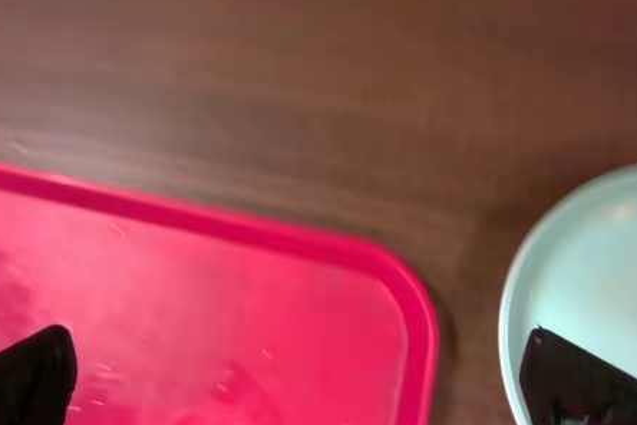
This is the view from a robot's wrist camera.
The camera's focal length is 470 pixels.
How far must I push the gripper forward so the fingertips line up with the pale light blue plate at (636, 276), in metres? roughly 0.126 m
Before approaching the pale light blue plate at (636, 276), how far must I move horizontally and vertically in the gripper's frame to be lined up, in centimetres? right: 17.4 cm, then down: 7.4 cm
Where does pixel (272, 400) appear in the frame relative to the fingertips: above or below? below
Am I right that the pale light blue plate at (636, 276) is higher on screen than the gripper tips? yes
